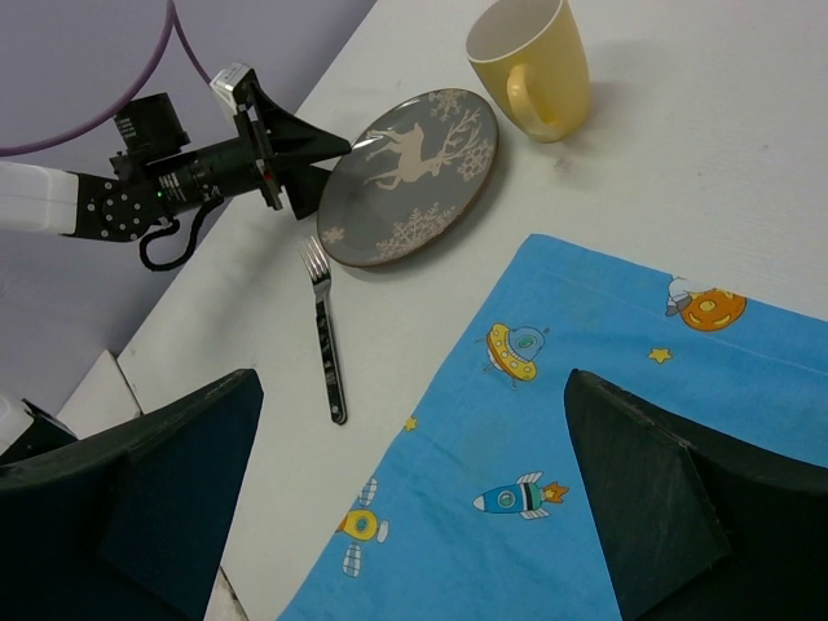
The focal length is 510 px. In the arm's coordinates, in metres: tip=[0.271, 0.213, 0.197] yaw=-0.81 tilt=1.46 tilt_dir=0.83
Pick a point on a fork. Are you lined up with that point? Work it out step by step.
Fork: at (312, 252)
Where the gripper would land if lowered vertically: (598, 505)
Gap right in the picture ≈ -0.254 m
Gap up in the picture ≈ 0.296 m
Picture right, in the arm's axes = (cos(yaw), sin(yaw)) = (cos(-0.81), sin(-0.81)) = (0.689, -0.724)
Picture up, in the arm's axes = (-sin(yaw), cos(yaw)) = (0.724, 0.689)
Move = gap right × picture right + gap up × picture up = -0.254 × (0.689, -0.724) + 0.296 × (0.724, 0.689) = (0.039, 0.388) m
New position = tip + move = (0.271, 0.213) + (0.039, 0.388) = (0.310, 0.601) m
Length of the move = √(0.039² + 0.388²) = 0.390 m
Lined up (within 0.02 m)? 0.390 ≥ 0.02, so no
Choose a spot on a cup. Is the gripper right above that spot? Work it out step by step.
Cup: at (524, 48)
Where the gripper would land if lowered vertically: (598, 505)
Gap right in the picture ≈ 0.034 m, ignoring height (the point only appears left of the landing spot because of the viewpoint)
Gap up in the picture ≈ 0.287 m
Picture right, in the arm's axes = (cos(yaw), sin(yaw)) = (cos(-0.81), sin(-0.81)) = (0.689, -0.724)
Picture up, in the arm's axes = (-sin(yaw), cos(yaw)) = (0.724, 0.689)
Move = gap right × picture right + gap up × picture up = 0.034 × (0.689, -0.724) + 0.287 × (0.724, 0.689) = (0.231, 0.173) m
New position = tip + move = (0.271, 0.213) + (0.231, 0.173) = (0.502, 0.386) m
Length of the move = √(0.231² + 0.173²) = 0.289 m
Lined up (within 0.02 m)? 0.289 ≥ 0.02, so no
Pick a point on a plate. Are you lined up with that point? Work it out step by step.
Plate: at (418, 167)
Where the gripper would land if lowered vertically: (598, 505)
Gap right in the picture ≈ -0.113 m
Gap up in the picture ≈ 0.342 m
Picture right, in the arm's axes = (cos(yaw), sin(yaw)) = (cos(-0.81), sin(-0.81)) = (0.689, -0.724)
Picture up, in the arm's axes = (-sin(yaw), cos(yaw)) = (0.724, 0.689)
Move = gap right × picture right + gap up × picture up = -0.113 × (0.689, -0.724) + 0.342 × (0.724, 0.689) = (0.170, 0.317) m
New position = tip + move = (0.271, 0.213) + (0.170, 0.317) = (0.441, 0.530) m
Length of the move = √(0.170² + 0.317²) = 0.360 m
Lined up (within 0.02 m)? 0.360 ≥ 0.02, so no
